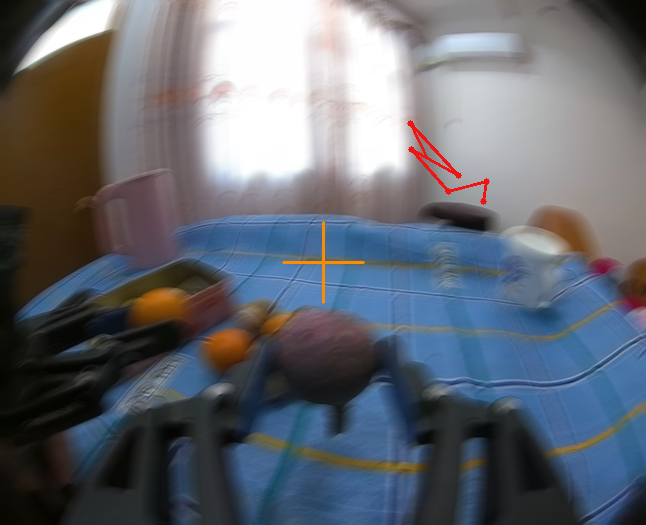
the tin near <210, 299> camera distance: 10 in
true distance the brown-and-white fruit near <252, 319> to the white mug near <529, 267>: 14 in
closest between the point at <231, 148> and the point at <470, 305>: the point at <470, 305>
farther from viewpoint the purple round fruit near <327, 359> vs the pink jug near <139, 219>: the pink jug
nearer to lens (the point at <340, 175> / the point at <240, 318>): the point at <240, 318>
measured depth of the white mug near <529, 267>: 10 in
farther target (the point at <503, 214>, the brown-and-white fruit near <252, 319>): the point at <503, 214>
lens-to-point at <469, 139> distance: 71 in
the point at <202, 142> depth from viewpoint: 37 in
